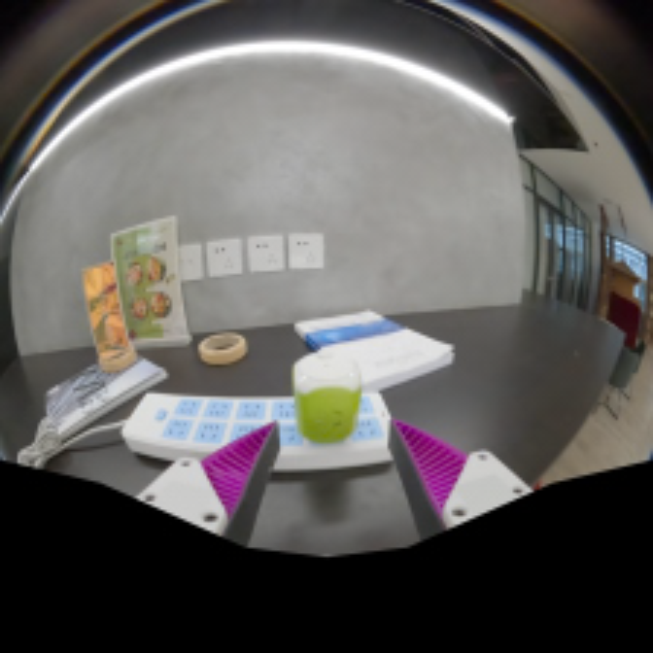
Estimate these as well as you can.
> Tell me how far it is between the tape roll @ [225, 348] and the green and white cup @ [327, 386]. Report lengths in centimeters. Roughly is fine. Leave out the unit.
39
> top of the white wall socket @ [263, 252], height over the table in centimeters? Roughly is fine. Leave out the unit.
22
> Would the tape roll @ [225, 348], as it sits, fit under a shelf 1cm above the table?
no
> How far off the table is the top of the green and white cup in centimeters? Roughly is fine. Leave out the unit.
12
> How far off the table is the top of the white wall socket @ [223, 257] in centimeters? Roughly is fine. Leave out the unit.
22
